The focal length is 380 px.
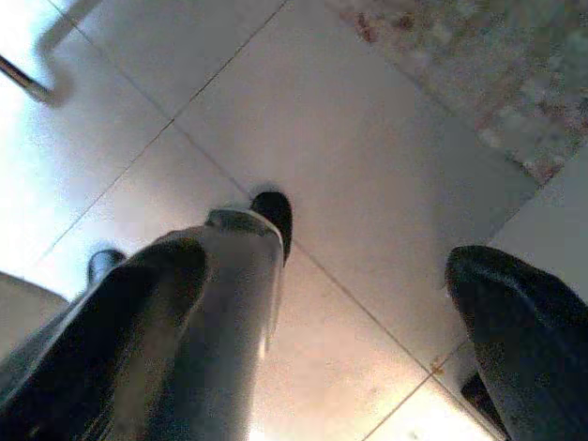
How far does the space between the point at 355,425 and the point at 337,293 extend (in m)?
0.231

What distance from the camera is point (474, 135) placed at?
61.2cm

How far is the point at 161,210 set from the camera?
24.74 inches

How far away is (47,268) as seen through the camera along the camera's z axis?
0.642 metres

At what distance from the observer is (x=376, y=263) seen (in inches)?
24.56

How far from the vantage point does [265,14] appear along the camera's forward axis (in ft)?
1.997

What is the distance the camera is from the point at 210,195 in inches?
24.61

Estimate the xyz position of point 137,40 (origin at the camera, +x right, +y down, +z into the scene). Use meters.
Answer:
(-0.256, -0.294, 0.615)

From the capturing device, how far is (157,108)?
2.033 ft

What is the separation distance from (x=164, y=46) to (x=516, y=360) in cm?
67.4

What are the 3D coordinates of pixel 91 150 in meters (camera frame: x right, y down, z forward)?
(-0.337, -0.116, 0.627)

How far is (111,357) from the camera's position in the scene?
6.3cm

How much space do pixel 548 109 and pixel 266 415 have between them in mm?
688

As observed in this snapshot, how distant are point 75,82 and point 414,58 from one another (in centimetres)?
55.8

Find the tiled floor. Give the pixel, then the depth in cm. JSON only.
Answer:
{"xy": [369, 119], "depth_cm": 61.3}
